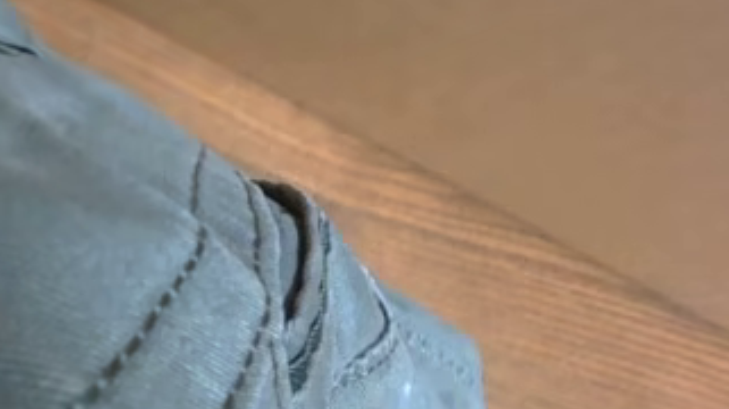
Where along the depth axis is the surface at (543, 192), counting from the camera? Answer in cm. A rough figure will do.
44 cm
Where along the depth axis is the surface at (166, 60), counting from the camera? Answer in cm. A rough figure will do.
35 cm
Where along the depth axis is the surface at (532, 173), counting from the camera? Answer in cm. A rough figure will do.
42 cm
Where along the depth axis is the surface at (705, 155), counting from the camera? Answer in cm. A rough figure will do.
39 cm
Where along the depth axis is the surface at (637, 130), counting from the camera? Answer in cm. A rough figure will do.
37 cm
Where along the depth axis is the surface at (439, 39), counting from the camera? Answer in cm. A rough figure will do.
33 cm
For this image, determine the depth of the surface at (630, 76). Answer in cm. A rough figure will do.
34 cm
